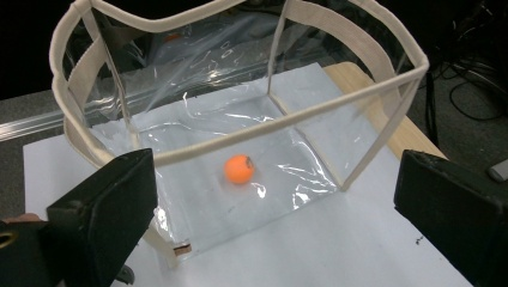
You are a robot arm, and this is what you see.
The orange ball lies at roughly 0.359 metres from the camera.
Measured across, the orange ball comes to 0.042 metres.
